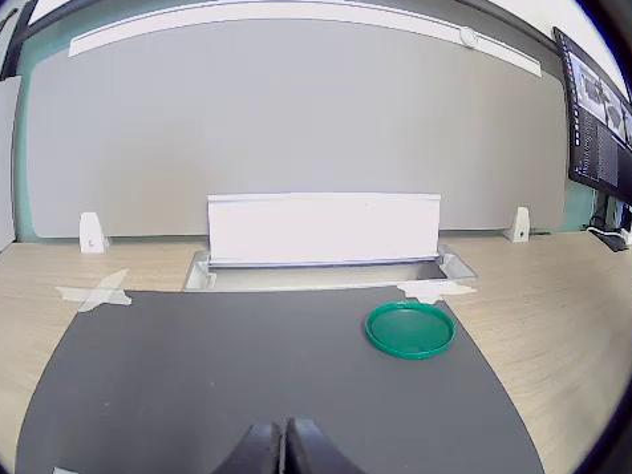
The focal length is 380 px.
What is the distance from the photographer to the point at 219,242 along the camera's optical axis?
18.77 inches

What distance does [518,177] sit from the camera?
20.50 inches

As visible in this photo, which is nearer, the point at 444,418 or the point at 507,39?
the point at 444,418

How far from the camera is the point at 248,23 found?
39.1 centimetres

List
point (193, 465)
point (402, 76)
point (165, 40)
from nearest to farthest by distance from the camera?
1. point (193, 465)
2. point (165, 40)
3. point (402, 76)

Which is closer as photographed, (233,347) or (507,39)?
(233,347)

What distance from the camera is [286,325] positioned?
0.335m

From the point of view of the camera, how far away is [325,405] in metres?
0.239

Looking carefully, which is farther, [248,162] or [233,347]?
[248,162]

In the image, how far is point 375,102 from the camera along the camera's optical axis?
17.83 inches

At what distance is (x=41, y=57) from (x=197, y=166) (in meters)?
0.421

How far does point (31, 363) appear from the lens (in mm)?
212

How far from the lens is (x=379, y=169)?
48.7 centimetres

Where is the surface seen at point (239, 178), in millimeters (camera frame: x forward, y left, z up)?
(468, 96, 74)

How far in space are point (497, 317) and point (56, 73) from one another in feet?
2.203

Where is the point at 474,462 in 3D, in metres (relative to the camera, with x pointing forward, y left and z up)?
(0.167, -0.110, -0.150)

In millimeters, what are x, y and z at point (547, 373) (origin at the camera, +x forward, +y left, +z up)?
(238, -219, -127)

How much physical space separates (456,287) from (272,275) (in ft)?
0.728

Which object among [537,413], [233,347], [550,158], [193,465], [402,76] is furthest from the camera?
[550,158]

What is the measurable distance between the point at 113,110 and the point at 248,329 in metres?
0.337

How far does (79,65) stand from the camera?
0.363 m

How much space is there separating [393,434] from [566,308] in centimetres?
30.2

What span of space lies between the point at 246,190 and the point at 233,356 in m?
0.246
